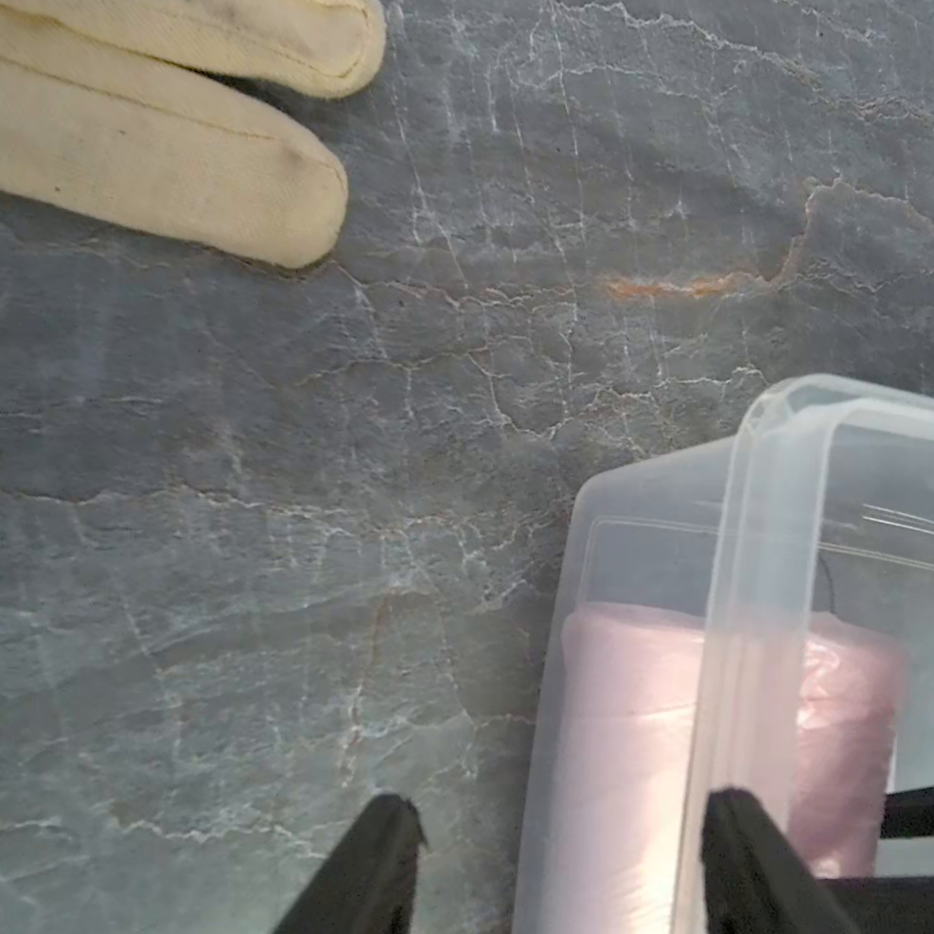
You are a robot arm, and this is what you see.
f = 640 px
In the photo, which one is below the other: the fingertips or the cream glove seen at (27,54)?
The fingertips appear below the cream glove seen at (27,54) in the photo.
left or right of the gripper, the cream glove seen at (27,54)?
My answer: left.
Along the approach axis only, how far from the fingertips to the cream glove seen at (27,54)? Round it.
The cream glove seen at (27,54) is 3 in ahead.
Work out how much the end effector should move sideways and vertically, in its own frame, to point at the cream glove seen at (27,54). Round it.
In gripper coordinates, pointing the fingers straight at the cream glove seen at (27,54) calls for a shift of 4 in to the left and 4 in up.
